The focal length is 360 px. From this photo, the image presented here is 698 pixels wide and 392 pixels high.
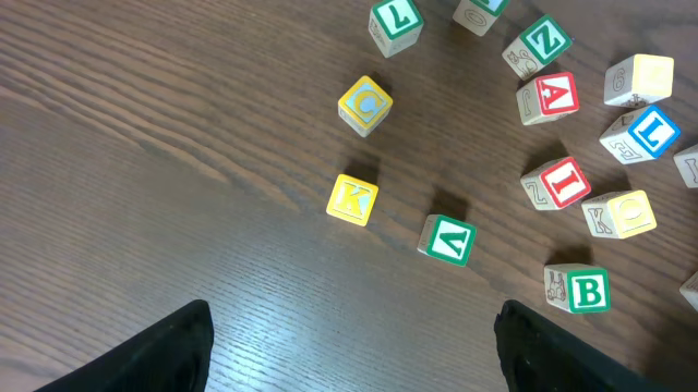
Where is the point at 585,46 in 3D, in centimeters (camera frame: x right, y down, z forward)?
(19.4, -12.5, 29.2)

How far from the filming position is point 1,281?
0.272m

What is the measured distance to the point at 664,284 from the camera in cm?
28.3

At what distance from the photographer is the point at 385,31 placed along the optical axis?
25.8 cm

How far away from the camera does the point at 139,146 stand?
279 mm

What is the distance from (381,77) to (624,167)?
212 millimetres

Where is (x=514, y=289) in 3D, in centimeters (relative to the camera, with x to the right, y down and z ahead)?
(12.9, 7.4, 28.0)

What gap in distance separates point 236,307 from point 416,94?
0.221m

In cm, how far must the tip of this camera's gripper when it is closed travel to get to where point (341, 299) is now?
18.8

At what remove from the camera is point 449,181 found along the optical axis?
28.3 cm

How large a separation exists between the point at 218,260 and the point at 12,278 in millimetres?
160

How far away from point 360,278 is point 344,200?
68 millimetres

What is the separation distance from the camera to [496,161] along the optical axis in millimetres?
285

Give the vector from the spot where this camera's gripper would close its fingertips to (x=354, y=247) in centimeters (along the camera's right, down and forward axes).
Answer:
(0.3, 0.7, 18.4)

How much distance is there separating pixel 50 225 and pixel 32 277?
0.137 ft

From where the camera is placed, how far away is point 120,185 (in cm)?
27.7

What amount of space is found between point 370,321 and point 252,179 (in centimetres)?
14.5

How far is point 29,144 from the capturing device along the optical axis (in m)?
0.277

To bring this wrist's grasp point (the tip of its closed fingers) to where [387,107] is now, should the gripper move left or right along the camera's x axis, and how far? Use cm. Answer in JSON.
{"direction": "right", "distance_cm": 2.7}

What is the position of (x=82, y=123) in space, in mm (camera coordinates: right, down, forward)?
(-215, -58, 279)

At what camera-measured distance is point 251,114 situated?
283 mm

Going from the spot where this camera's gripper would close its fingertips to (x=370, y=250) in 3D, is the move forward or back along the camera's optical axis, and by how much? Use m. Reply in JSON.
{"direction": "forward", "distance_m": 0.184}
